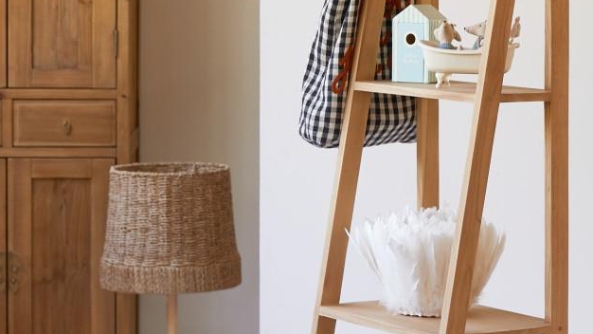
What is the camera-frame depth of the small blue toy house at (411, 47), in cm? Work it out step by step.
Edge pixels: (418, 4), (418, 83)
Physical span across the line of sight ≈ 15.0 cm
Span in pixels = 83 - 4 = 79 px
Focal length ≈ 1600 px
Distance from the camera = focal length * physical span / span in pixels = 1600 * 15.0 / 79 = 303.8 cm
